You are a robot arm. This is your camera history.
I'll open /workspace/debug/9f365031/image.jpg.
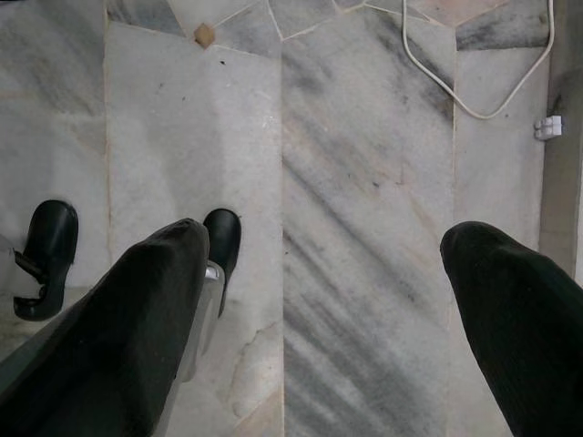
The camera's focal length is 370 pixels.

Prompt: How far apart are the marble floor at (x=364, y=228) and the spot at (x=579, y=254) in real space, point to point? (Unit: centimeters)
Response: 36.8

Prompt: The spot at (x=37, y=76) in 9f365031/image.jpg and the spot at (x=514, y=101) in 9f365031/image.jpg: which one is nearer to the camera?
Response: spot at (x=37, y=76) in 9f365031/image.jpg

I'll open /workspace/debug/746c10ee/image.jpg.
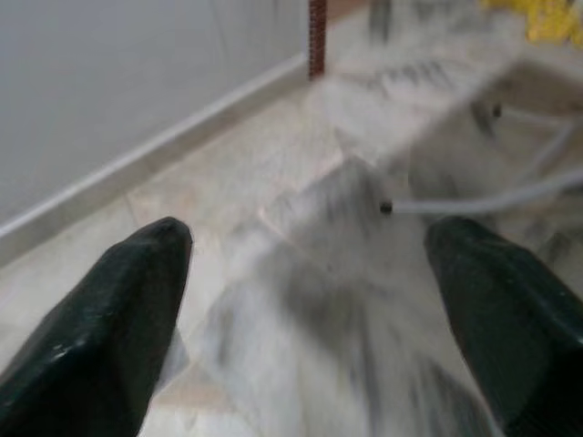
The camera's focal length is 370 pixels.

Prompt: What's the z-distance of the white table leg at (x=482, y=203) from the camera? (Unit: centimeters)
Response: 76.7

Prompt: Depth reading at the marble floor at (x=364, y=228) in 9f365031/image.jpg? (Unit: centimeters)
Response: 66.8

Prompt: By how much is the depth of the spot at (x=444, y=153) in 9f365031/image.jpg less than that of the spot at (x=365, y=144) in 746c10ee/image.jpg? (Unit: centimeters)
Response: 35.6

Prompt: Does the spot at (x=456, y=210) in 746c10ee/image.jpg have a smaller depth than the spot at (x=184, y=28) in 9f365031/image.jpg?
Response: no

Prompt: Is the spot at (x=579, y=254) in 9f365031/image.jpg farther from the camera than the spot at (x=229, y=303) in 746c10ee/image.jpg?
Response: no

